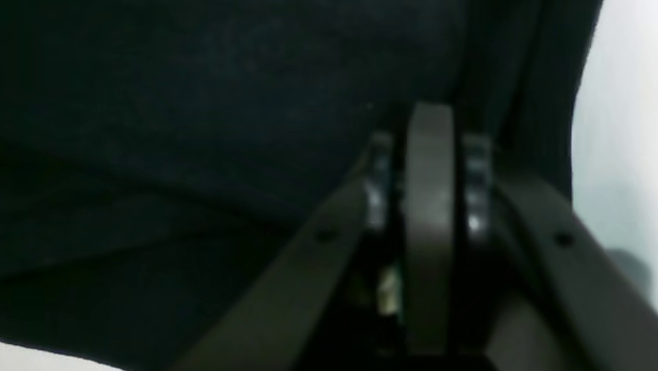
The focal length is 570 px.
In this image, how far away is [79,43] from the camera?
183mm

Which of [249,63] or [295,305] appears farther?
[249,63]

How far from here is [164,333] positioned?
186 millimetres

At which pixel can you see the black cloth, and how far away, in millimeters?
(195,13), 171 millimeters

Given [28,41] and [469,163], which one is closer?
[469,163]

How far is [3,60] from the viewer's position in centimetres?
19.0

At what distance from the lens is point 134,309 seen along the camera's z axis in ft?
0.617

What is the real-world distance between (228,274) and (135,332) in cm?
3.7

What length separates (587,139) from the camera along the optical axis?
0.161 m

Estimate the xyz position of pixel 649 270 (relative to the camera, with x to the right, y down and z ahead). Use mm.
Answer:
(98, 26, 159)

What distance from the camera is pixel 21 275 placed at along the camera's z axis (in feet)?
0.644

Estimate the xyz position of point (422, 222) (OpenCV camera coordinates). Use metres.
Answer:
(0.015, 0.006, 0.090)

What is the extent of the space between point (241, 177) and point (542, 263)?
0.109 m

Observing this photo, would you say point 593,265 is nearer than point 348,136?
Yes

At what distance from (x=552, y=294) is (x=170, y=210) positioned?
0.131 m

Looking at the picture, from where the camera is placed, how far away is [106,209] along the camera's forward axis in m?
0.184

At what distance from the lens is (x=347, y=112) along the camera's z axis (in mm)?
162

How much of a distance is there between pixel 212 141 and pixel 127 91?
3.0 centimetres
